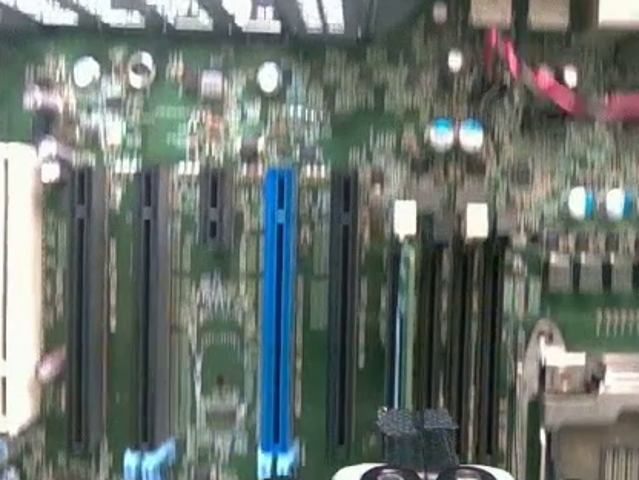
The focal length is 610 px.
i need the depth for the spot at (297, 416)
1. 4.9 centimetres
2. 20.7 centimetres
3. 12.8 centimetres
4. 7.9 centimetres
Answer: 2
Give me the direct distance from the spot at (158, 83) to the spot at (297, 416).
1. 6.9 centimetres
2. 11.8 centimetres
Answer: 2
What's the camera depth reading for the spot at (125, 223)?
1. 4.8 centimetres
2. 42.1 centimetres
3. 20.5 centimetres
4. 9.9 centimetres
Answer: 3
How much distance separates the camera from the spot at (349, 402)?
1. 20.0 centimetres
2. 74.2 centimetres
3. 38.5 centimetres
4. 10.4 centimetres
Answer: 1
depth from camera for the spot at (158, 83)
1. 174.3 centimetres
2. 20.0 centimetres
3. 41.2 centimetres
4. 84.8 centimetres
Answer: 2
